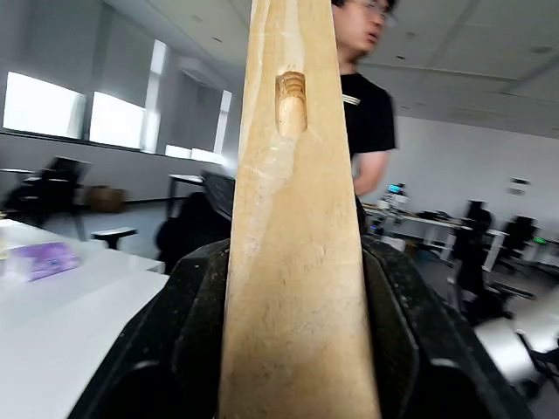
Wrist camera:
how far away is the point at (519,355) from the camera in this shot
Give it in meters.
Its depth is about 0.266 meters.
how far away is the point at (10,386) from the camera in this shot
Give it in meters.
Its depth is about 0.370 meters.
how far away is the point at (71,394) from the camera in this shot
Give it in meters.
Its depth is about 0.380 meters.
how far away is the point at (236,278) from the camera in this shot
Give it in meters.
Its depth is about 0.066 meters.
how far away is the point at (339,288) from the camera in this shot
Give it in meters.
Its depth is about 0.065 meters.
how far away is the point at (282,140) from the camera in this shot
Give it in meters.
Its depth is about 0.081 meters.
